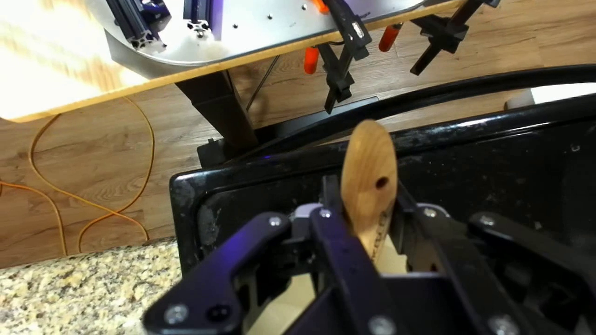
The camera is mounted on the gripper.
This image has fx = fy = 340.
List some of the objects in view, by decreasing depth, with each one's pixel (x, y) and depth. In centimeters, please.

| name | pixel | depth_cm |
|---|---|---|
| black clamp | [444, 33] | 46.2 |
| metal plate | [239, 28] | 37.8 |
| black plastic tray | [534, 167] | 35.4 |
| black clamp | [355, 36] | 34.8 |

